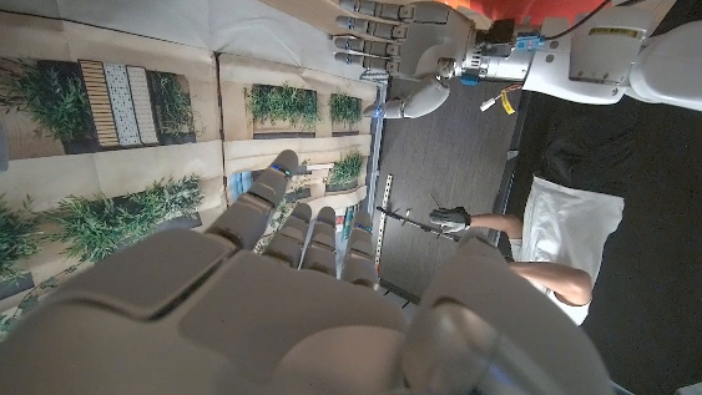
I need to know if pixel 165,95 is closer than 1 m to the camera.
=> yes
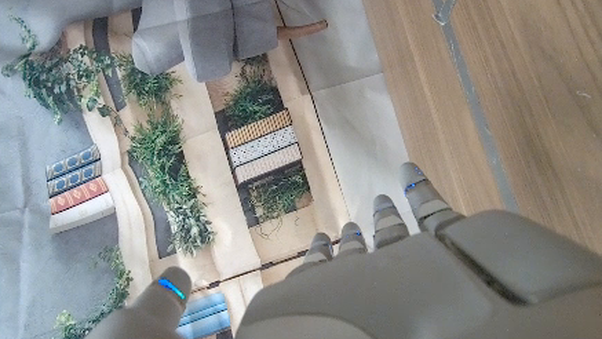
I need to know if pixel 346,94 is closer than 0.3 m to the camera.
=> no
